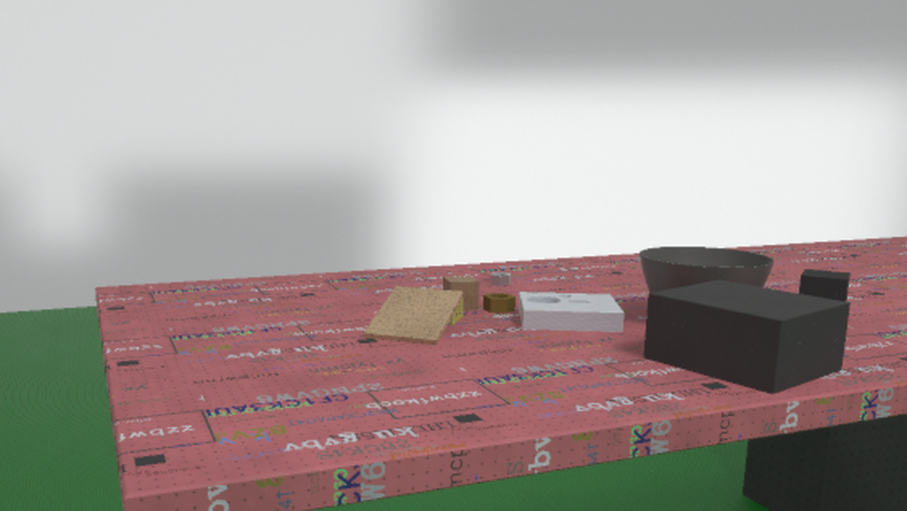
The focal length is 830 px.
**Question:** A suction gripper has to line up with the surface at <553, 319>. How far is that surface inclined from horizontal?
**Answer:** 89°

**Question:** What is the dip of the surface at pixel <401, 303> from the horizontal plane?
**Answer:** 17°

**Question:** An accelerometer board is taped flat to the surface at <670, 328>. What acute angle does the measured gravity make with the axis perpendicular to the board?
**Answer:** 90°

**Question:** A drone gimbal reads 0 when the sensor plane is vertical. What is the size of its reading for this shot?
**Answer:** 9°

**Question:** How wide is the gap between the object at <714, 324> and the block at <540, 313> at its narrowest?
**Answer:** 7.3 centimeters

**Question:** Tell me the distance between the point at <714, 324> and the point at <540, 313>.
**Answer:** 20.3 centimeters

